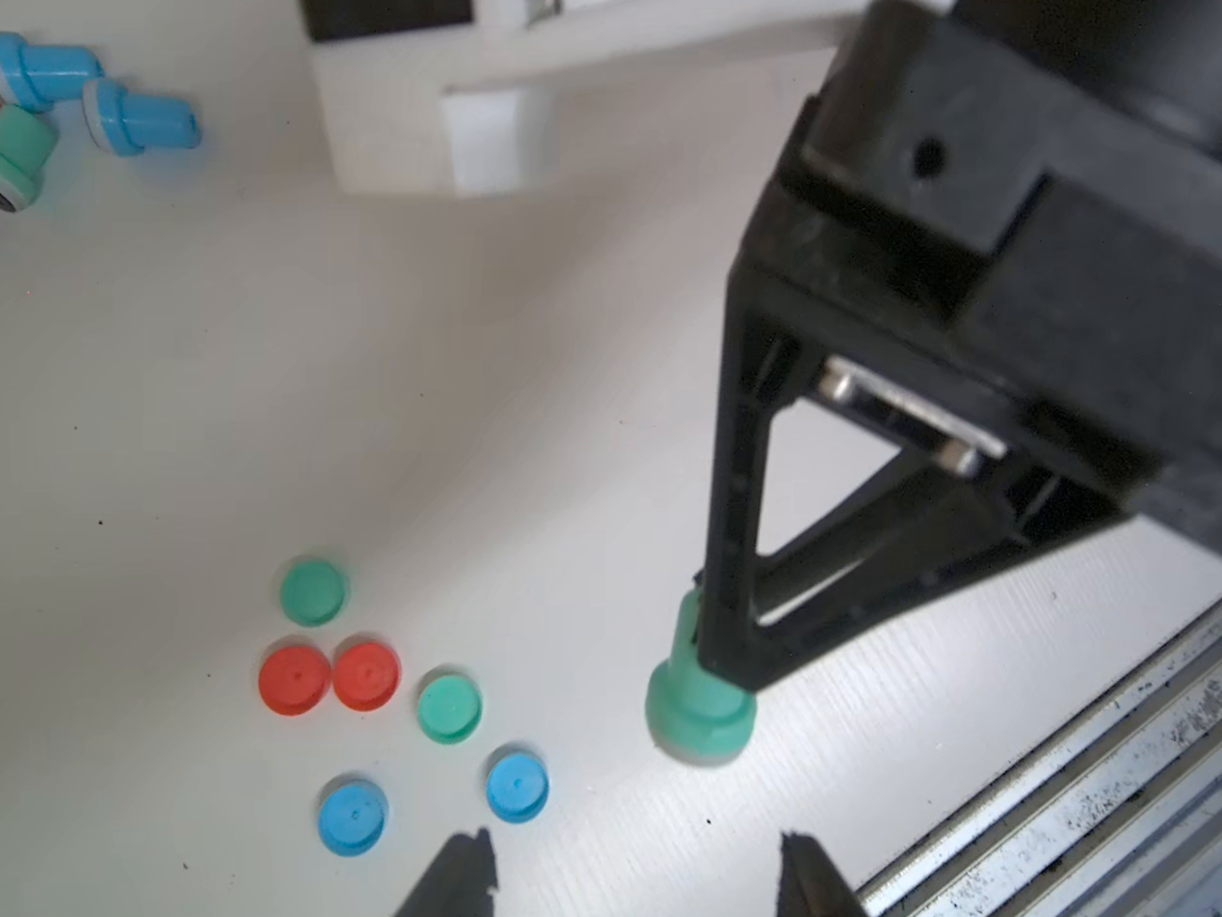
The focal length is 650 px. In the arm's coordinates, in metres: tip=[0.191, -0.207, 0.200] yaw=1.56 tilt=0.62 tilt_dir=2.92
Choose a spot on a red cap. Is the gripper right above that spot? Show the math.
Red cap: at (293, 680)
Where the gripper would land: (569, 689)
Error right in the picture ≈ -0.113 m
Error up in the picture ≈ 0.006 m
Picture right, in the arm's axes = (cos(yaw), sin(yaw)) = (cos(1.56), sin(1.56)) = (0.011, 1.000)
Picture up, in the arm's axes = (-sin(yaw), cos(yaw)) = (-1.000, 0.011)
Move = error right * picture right + error up * picture up = -0.113 * (0.011, 1.000) + 0.006 * (-1.000, 0.011) = (-0.007, -0.113) m
Goal = tip + move = (0.191, -0.207) + (-0.007, -0.113) = (0.184, -0.320) m
Length of the move = sqrt((-0.007)^2 + (-0.113)^2) = 0.113 m
Lined up (within 0.02 m)? 0.113 >= 0.02, so no
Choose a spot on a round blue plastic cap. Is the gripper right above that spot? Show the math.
Round blue plastic cap: at (351, 824)
Where the gripper would land: (569, 689)
Error right in the picture ≈ -0.088 m
Error up in the picture ≈ -0.050 m
Picture right, in the arm's axes = (cos(yaw), sin(yaw)) = (cos(1.56), sin(1.56)) = (0.011, 1.000)
Picture up, in the arm's axes = (-sin(yaw), cos(yaw)) = (-1.000, 0.011)
Move = error right * picture right + error up * picture up = -0.088 * (0.011, 1.000) + (-0.050) * (-1.000, 0.011) = (0.049, -0.089) m
Goal = tip + move = (0.191, -0.207) + (0.049, -0.089) = (0.240, -0.296) m
Length of the move = sqrt(0.049^2 + (-0.089)^2) = 0.102 m
Lined up (within 0.02 m)? 0.102 >= 0.02, so no
